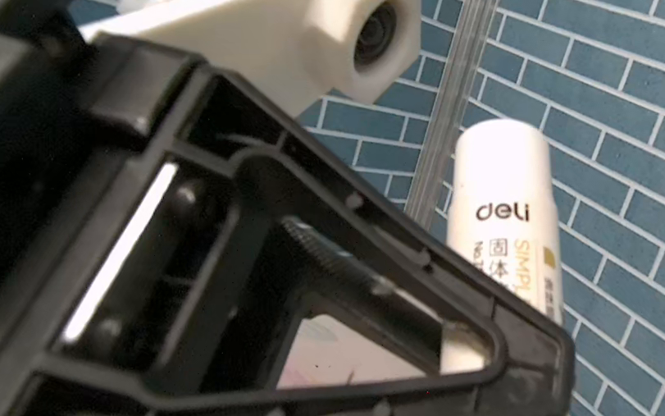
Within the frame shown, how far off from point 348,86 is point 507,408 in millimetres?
101

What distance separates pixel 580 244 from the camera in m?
0.613

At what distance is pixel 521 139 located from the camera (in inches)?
4.74

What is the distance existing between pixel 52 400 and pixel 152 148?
35 millimetres

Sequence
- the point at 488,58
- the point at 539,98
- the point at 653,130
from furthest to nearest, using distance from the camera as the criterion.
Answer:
the point at 488,58, the point at 539,98, the point at 653,130

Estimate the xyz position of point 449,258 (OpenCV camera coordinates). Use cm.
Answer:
(2.1, 0.9, 10.0)

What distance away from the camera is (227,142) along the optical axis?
4.29 inches

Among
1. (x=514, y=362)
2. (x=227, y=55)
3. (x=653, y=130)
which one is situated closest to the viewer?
(x=514, y=362)

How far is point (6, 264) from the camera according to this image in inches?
3.62

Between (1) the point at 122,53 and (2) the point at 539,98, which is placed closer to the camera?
(1) the point at 122,53

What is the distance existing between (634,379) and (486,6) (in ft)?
1.644

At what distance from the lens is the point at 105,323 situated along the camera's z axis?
3.49 inches

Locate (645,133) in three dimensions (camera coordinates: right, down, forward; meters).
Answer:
(0.339, -0.079, 0.544)

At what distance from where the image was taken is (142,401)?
0.083 metres

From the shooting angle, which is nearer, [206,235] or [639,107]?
[206,235]

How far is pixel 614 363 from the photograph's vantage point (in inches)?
22.27

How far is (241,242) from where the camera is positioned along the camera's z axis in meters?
0.105

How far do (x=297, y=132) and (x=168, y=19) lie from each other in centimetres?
4.6

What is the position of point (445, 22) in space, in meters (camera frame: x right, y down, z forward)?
(0.157, -0.239, 0.761)

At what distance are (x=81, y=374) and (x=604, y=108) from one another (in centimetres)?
62.7

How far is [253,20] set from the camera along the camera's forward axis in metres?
0.146

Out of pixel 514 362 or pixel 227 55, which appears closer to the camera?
pixel 514 362

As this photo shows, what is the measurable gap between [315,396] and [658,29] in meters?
0.607
